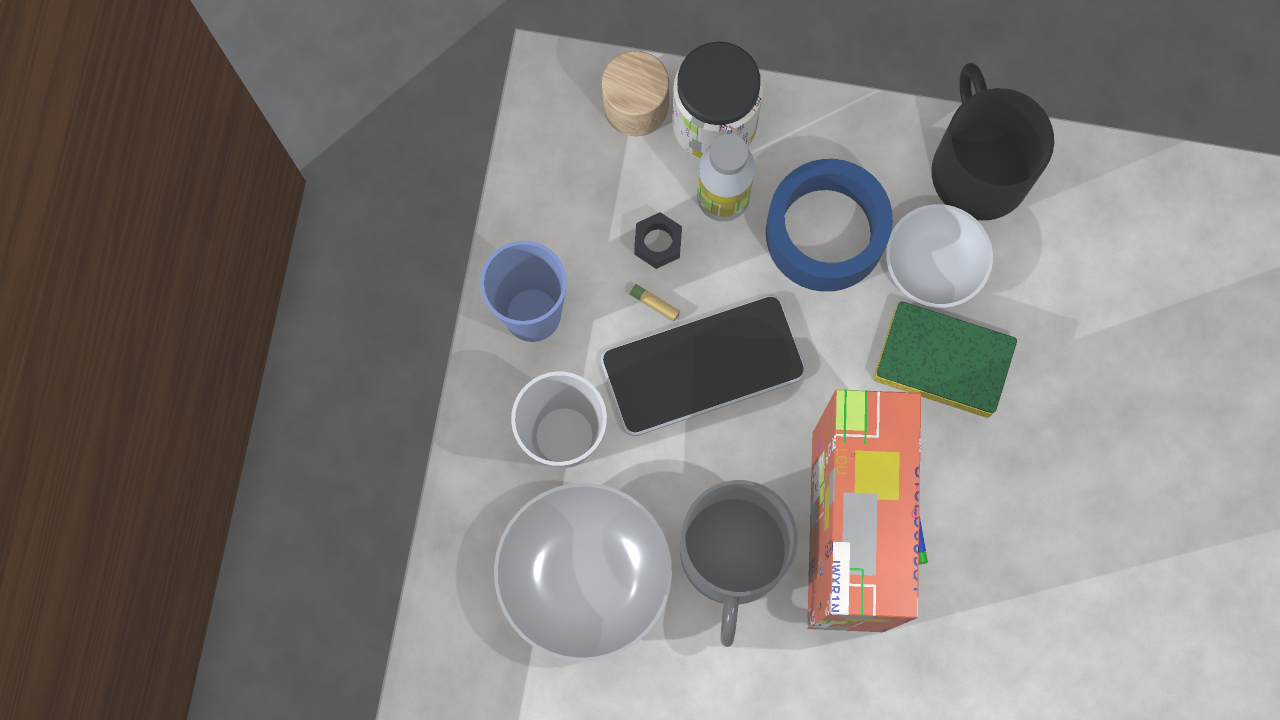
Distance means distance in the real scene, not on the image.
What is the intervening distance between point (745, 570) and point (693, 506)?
115mm

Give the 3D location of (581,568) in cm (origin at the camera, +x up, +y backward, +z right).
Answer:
(-17.0, -150.7, -4.8)

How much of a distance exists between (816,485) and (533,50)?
45.4cm

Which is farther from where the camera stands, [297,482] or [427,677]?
[297,482]

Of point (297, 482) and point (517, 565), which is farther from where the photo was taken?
point (297, 482)

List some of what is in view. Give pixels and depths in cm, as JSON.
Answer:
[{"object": "nut", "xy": [663, 225], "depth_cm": 155.0}]

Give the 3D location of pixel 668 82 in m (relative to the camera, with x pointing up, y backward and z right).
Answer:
(0.230, -1.531, 0.024)

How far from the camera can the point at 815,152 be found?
1579mm

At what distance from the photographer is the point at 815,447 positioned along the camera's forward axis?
1.493 metres

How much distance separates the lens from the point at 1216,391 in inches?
60.46

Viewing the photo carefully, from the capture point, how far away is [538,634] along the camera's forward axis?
58.09 inches

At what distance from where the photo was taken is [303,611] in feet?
7.147

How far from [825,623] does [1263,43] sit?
4.096ft

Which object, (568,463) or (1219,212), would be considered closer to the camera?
(568,463)

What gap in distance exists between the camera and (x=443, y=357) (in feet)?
7.338

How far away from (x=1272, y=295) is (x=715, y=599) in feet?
1.756

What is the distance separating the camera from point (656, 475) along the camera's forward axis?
60.07 inches

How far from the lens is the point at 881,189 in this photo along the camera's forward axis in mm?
1522
